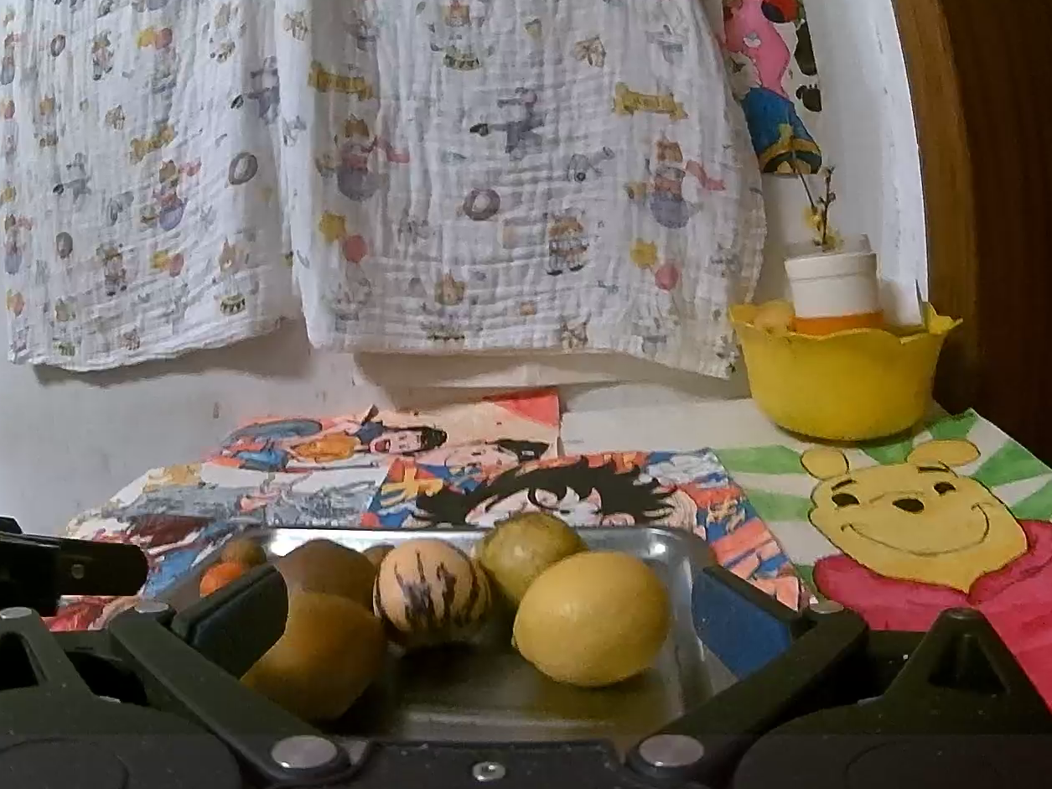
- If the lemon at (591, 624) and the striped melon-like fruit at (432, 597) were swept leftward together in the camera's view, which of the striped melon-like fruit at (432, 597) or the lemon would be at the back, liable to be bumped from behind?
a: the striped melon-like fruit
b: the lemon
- b
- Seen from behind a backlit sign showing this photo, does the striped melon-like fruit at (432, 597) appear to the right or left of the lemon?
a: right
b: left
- a
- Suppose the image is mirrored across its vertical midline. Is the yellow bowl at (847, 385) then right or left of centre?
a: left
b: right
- a
